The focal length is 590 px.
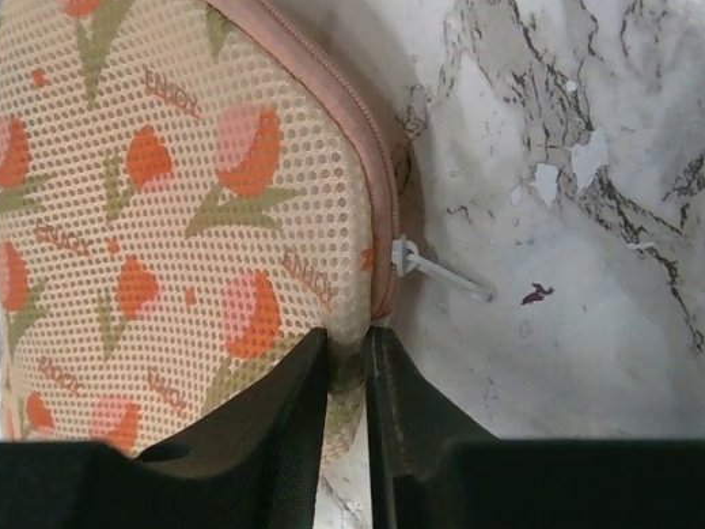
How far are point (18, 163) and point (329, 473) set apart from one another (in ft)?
0.485

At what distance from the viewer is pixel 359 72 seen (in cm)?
15.4

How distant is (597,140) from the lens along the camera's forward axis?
11.7 centimetres

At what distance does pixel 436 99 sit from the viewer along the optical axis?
140 millimetres

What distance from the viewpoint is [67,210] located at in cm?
19.2

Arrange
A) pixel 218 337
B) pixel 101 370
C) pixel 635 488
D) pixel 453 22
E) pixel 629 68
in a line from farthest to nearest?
pixel 101 370 > pixel 218 337 > pixel 453 22 > pixel 629 68 > pixel 635 488

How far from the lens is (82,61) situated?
0.170 meters

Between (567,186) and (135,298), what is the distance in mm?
133

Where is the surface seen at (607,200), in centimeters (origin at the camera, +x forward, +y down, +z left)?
(11.8, -1.3, -5.2)

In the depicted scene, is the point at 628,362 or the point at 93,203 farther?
the point at 93,203

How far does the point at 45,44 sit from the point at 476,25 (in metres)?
0.126

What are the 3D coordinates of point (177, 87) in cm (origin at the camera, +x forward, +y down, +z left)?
(15.6, -4.6, 4.6)

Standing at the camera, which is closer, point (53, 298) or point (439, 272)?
point (439, 272)

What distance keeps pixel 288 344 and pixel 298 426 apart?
2.74 inches

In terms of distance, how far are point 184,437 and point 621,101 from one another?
98mm

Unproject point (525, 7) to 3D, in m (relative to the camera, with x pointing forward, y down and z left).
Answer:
(0.120, -0.053, -0.036)

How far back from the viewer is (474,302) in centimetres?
14.7

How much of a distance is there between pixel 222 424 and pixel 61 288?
0.144 m

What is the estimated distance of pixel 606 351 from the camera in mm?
126

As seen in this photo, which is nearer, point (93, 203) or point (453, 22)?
point (453, 22)

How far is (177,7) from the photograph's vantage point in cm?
14.7

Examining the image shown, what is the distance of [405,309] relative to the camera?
164mm

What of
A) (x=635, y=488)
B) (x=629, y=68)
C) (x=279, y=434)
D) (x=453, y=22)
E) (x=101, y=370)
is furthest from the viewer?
(x=101, y=370)
